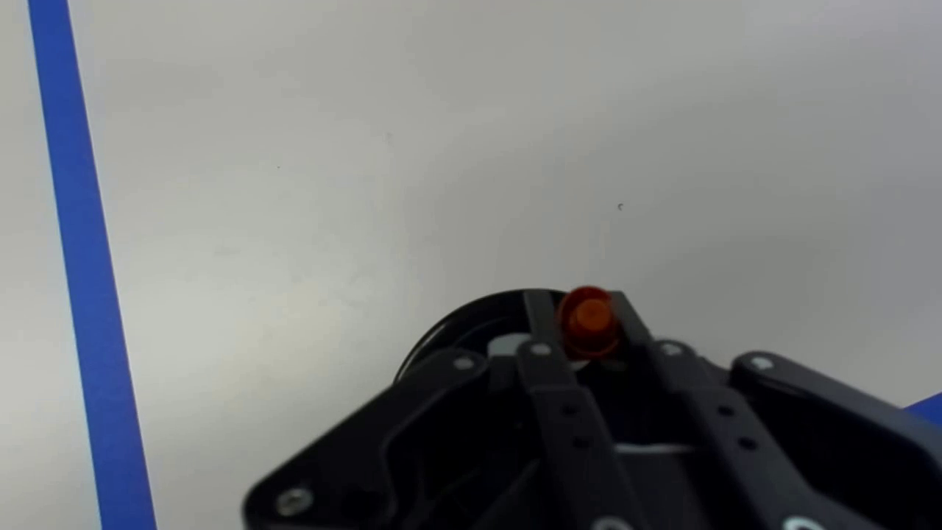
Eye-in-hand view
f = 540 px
Question: Quick one: is the marker under 0.03 m wide? True or false?
Answer: true

Question: Compute the depth of the marker in camera coordinates. Answer in metres.
Answer: 0.143 m

